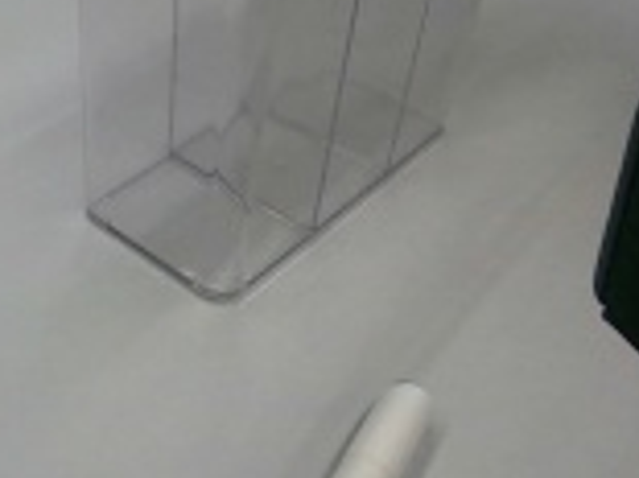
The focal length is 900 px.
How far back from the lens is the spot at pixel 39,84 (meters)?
0.329 meters
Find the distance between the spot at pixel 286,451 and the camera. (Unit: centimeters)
22.5 centimeters
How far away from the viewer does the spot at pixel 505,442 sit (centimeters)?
23.9 centimeters
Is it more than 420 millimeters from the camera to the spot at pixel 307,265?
No
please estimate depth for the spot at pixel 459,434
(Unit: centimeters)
23.8 centimeters
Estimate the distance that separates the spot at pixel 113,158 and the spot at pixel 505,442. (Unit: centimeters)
12.5 centimeters
